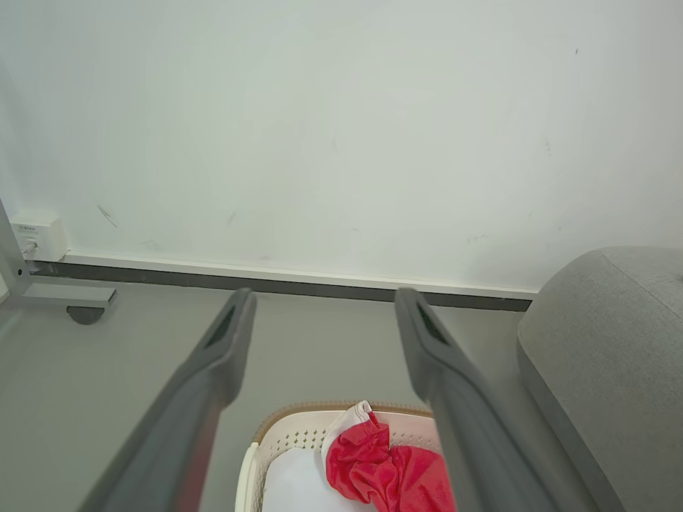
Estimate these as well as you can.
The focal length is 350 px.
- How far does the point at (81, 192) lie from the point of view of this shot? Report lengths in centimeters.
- 68.4 centimeters
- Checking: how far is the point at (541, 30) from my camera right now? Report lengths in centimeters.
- 62.5 centimeters
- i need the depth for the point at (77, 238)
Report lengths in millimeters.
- 736 millimeters
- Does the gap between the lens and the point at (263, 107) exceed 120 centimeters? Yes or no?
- No
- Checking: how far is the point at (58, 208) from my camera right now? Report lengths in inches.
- 27.4 inches
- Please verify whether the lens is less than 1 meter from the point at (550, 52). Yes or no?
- Yes
